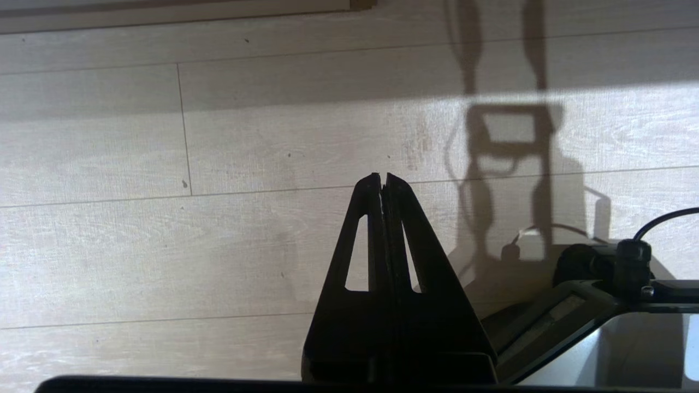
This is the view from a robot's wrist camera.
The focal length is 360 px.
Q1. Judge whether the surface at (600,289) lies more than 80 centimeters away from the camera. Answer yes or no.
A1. No.

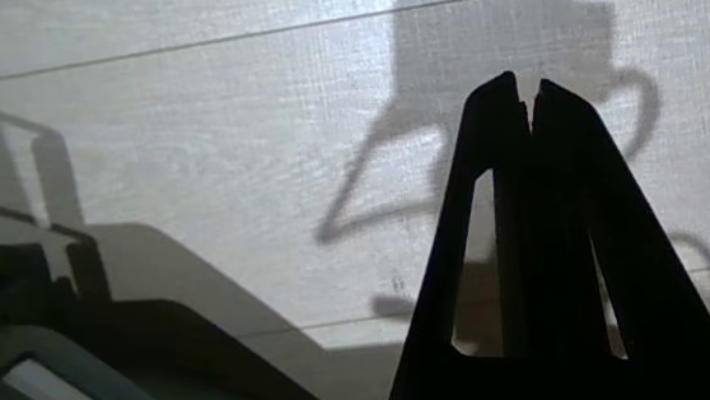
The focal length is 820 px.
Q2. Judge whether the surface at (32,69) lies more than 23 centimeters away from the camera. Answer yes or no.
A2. Yes.

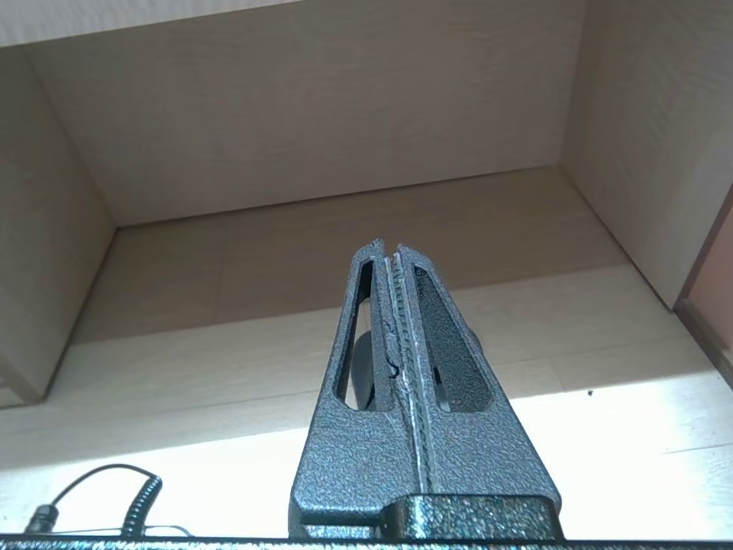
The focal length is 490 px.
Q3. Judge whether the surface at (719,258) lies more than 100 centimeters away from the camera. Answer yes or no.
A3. No.

